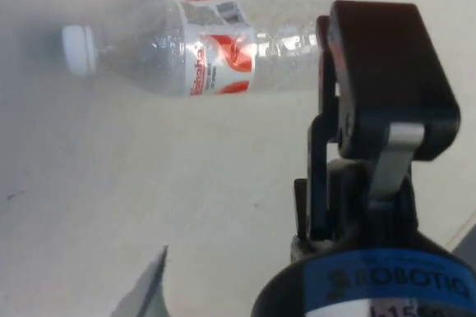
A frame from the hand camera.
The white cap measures 1.9 centimetres across.
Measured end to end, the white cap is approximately 3.1 centimetres.
